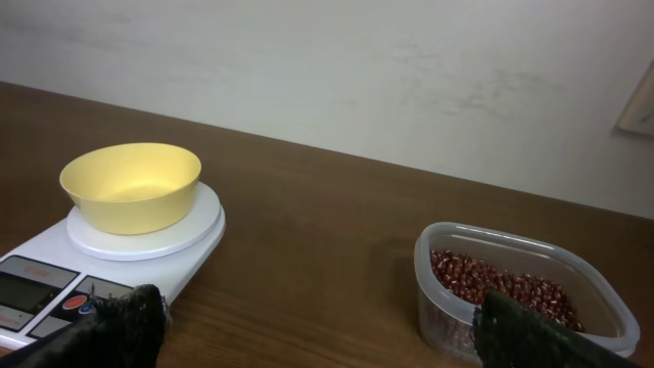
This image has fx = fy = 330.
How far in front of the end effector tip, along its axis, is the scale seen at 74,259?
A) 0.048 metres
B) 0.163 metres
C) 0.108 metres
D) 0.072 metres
B
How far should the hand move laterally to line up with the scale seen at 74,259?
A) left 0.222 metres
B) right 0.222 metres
A
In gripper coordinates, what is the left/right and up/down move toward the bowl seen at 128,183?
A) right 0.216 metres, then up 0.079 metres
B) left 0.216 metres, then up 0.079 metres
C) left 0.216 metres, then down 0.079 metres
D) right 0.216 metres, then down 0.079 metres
C
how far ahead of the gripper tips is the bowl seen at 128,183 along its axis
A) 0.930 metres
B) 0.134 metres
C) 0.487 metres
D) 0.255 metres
D
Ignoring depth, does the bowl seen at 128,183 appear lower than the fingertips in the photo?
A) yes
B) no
B
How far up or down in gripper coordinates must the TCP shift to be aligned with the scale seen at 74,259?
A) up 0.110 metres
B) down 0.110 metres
B
